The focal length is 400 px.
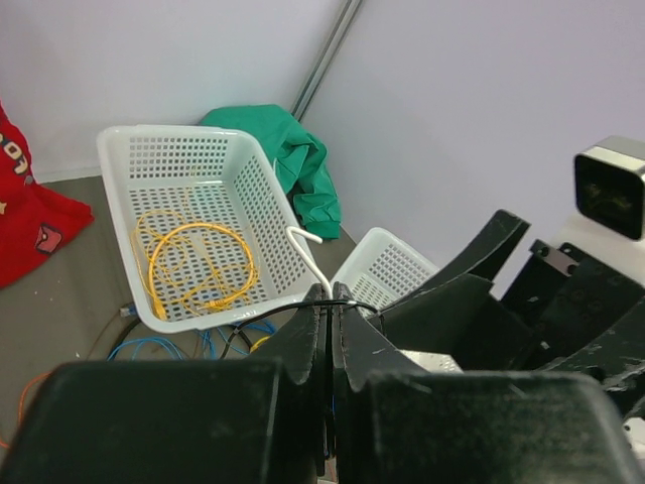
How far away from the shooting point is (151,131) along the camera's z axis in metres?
0.633

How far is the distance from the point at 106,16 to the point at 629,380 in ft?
2.271

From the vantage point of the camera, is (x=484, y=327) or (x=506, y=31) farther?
(x=506, y=31)

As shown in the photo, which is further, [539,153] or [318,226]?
[318,226]

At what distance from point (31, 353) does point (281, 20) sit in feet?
2.228

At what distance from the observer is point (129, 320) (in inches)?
21.93

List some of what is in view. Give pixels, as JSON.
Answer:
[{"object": "white cable", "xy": [312, 265]}]

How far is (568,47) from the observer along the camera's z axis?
0.596m

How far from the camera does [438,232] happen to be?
0.825 meters

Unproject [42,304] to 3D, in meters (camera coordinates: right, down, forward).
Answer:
(-0.378, 0.081, 0.517)

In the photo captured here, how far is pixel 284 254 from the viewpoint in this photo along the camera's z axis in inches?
26.03

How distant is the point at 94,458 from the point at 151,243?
657mm

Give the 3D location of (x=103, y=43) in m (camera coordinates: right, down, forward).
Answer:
(-0.329, -0.291, 0.571)

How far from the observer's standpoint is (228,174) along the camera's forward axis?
0.758m

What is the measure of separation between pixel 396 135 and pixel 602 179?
2.166 ft

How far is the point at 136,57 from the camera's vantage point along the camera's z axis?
621mm

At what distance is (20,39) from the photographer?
50.4 centimetres

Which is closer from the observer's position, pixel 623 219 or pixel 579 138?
pixel 623 219
